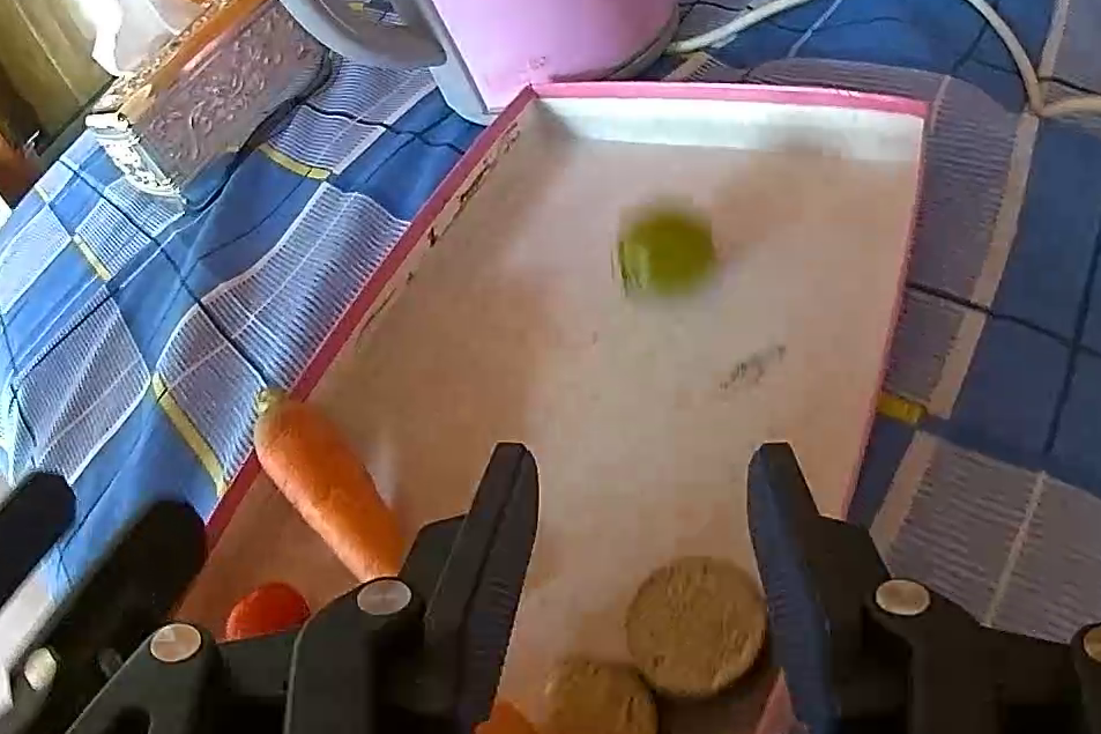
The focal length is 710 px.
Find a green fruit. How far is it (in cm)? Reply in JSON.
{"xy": [666, 250], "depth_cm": 24.3}
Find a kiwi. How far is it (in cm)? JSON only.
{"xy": [698, 609], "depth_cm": 14.8}
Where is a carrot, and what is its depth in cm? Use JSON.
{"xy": [306, 453], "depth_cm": 19.7}
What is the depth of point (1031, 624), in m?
0.148
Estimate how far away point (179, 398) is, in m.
0.279
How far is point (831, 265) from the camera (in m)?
0.238
